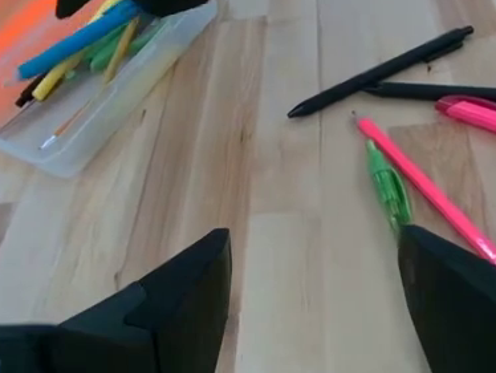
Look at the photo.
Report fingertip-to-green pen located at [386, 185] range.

14.3 cm

